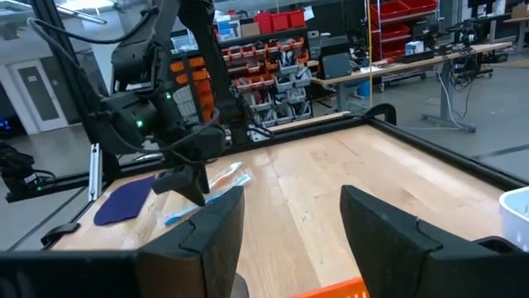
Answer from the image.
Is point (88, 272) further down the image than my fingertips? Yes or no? yes
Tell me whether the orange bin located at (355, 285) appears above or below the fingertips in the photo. below
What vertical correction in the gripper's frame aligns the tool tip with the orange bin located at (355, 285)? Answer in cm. 12.7cm down
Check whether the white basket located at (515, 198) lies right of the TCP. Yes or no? yes
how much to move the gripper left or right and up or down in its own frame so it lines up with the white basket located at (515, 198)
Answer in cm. 21.6cm to the right, 7.0cm down
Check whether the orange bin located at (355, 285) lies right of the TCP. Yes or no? yes
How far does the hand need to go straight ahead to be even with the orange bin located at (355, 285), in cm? 7.1cm
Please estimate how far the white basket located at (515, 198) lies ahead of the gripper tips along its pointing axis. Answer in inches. 4.5in
